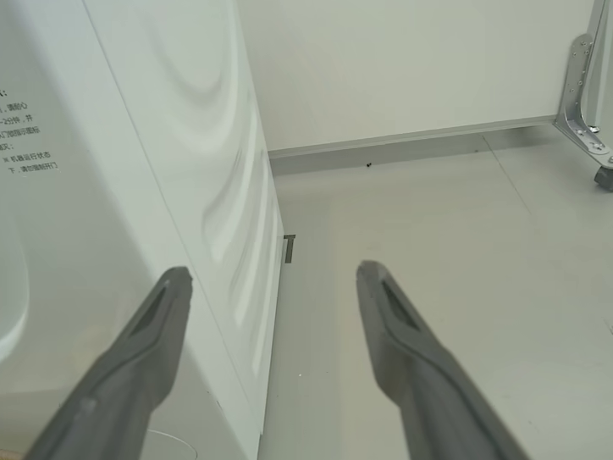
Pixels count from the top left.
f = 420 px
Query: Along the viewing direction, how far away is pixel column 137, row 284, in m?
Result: 0.258
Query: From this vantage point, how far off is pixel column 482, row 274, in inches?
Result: 24.9
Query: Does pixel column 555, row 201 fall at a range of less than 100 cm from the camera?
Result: Yes.
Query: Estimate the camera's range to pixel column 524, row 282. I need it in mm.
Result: 611
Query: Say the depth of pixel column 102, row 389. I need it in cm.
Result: 6.6
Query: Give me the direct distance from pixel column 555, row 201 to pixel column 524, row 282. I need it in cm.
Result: 20.1
